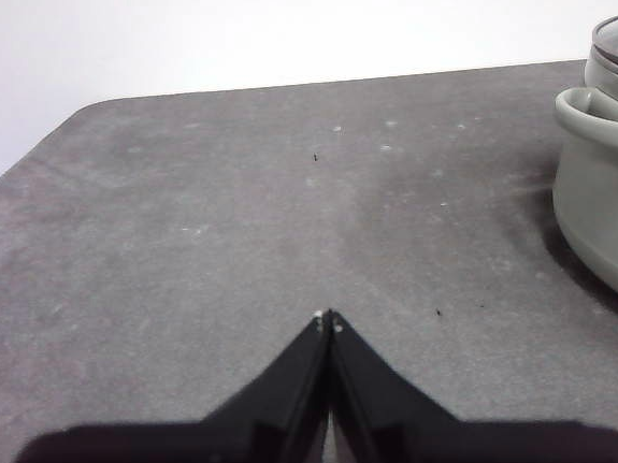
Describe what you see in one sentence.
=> A mostly bare, mottled grey surface stretches out in front of my dark gripper, with part of a pale rounded container at the right edge and a plain white background behind.
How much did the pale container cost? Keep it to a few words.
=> I can't tell its price.
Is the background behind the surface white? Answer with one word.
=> Yes
Quick one: depth of the point at (250, 223)? [cm] A rough figure will do.
=> about 42cm
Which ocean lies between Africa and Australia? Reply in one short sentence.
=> The Indian Ocean lies between Africa and Australia.
